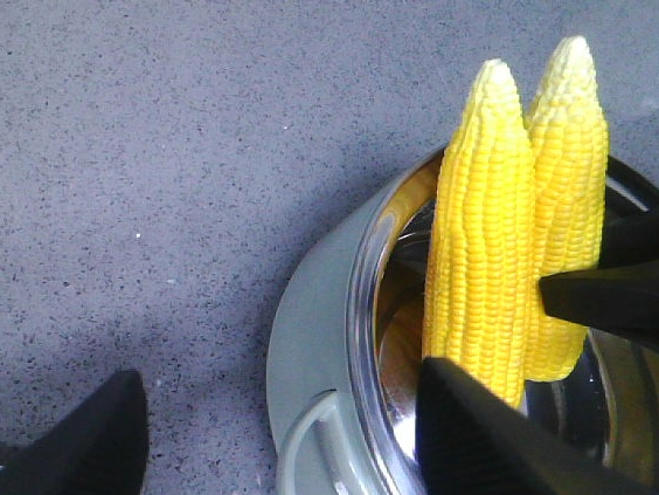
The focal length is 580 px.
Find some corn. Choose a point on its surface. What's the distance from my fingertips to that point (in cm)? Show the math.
Where the fingertips would meet: at (278, 400), depth ≈ 12.0 cm
Corn: at (477, 286), depth ≈ 26.6 cm
Ahead = object depth − fingertip depth = 26.6 − 12.0 = 14.6 cm
Right of the fingertips ≈ 9.2 cm
Down from the fingertips ≈ -1.6 cm
Distance = √(ahead² + right² + down²) = √(14.6² + 9.2² + (-1.6)²) = 17.3 cm
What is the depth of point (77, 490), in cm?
8.1
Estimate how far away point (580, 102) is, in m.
0.262
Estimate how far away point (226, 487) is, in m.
0.330
